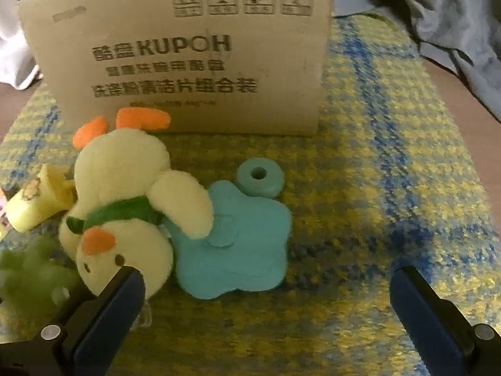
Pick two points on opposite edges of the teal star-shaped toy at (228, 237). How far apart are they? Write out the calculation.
True size ≈ 6.9 cm
Edges: (173, 246), (291, 227)
Size in pixels = sqrt((291 - 173)^2 + (246 - 227)^2) = 120 px
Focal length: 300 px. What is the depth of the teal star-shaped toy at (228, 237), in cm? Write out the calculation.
Depth = focal length * true size / size in pixels = 300 * 6.9 / 120 = 17.2 cm
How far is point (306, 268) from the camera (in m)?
0.178
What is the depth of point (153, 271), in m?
0.143
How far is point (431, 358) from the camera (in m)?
0.069
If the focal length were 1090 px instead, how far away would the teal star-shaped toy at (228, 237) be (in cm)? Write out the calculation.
Depth = focal length * true size / size in pixels = 1090 * 6.9 / 120 = 62.7 cm
